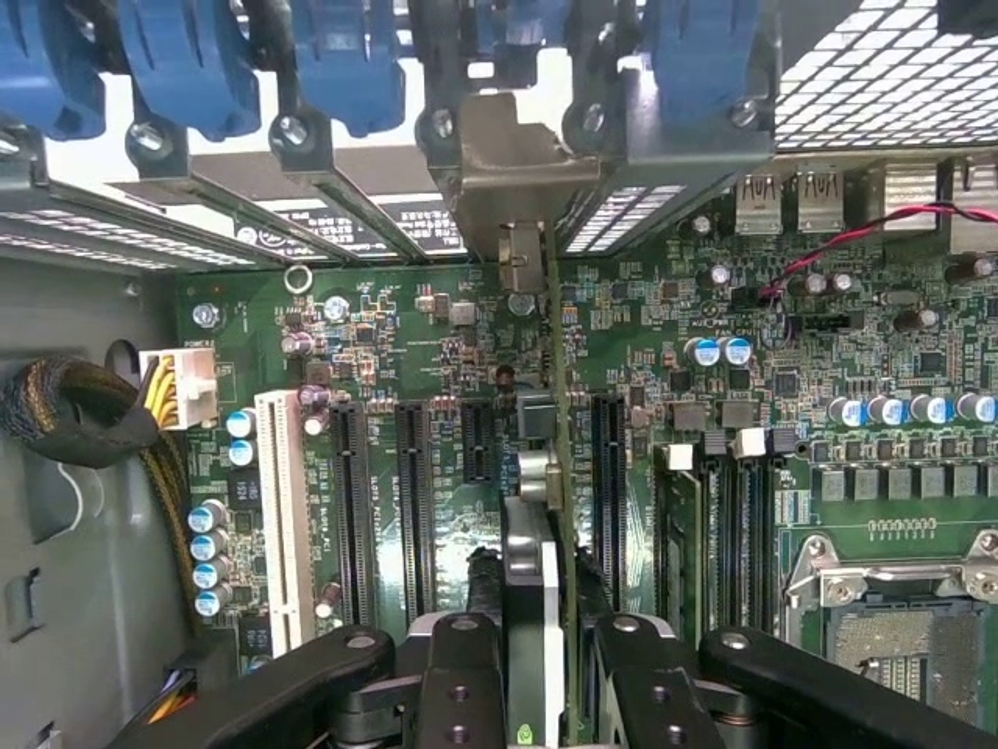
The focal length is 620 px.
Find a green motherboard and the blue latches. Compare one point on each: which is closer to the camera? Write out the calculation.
Green motherboard: at (733, 423), depth: about 19.1 cm
Blue latches: at (351, 64), depth: about 7.1 cm
Depths: 7.1 < 19.1
Closer: blue latches
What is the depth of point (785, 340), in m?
0.19
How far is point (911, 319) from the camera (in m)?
0.18
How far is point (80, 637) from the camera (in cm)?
15.8
